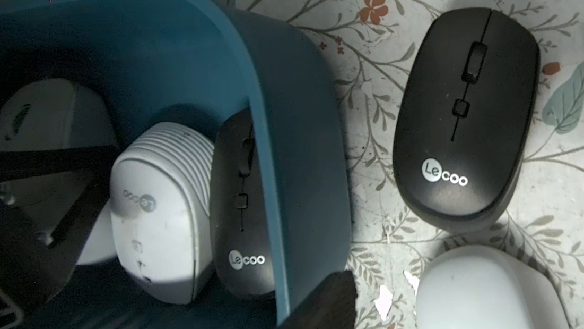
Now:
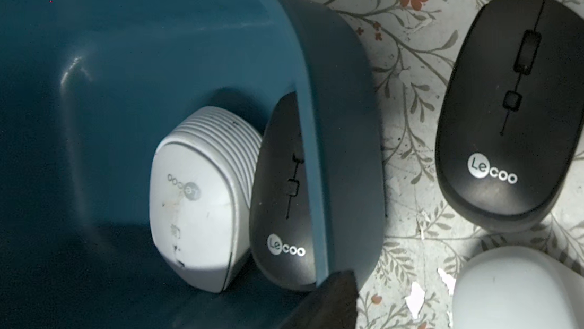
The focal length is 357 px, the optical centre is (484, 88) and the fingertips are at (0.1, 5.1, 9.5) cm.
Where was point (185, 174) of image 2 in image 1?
[140, 187]
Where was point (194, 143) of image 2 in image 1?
[147, 157]
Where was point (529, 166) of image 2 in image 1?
[478, 169]
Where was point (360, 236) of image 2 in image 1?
[323, 242]
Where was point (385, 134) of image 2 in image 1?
[349, 144]
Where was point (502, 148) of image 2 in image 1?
[452, 153]
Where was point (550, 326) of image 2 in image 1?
[507, 320]
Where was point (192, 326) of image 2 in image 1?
out of view
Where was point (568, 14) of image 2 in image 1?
[513, 25]
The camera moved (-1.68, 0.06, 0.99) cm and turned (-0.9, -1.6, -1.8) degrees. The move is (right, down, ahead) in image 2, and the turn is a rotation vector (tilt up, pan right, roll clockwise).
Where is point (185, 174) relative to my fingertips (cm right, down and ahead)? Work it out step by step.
In image 1: (140, 187)
Lens distortion: small, but non-square pixels can throw off triangulation
Depth by eye ~ 17.8 cm
Right of the camera ~ -14.9 cm
Down from the camera ~ 4.0 cm
Offset = (right, down, depth) - fingertips = (-14.9, 4.0, 17.8) - (0.1, 5.1, 9.5) = (-15.0, -1.1, 8.3) cm
Would the fingertips close on that exact spot? no
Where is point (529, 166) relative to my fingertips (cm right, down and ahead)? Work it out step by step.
In image 1: (478, 169)
Lens distortion: small
Without the rotation = (478, 169) rotated by (0.9, 1.6, 1.8) degrees = (486, 163)
Disparity in x = 486 - 529 = -43 px
Pixels from centre = 486 - 484 = 2 px
Depth = (focal length * move right - pixels from centre * move ahead) / disparity = (357 * (-1.68) - 2 * 0.99) / (-43) = (-599.76 - 1.98) / (-43) = -601.74 / (-43) = 14.0 cm
Right of the camera ~ 1.8 cm
Down from the camera ~ 2.9 cm
Offset = (right, down, depth) - fingertips = (1.8, 2.9, 14.0) - (0.1, 5.1, 9.5) = (1.7, -2.2, 4.5) cm
Would the fingertips close on that exact spot? no
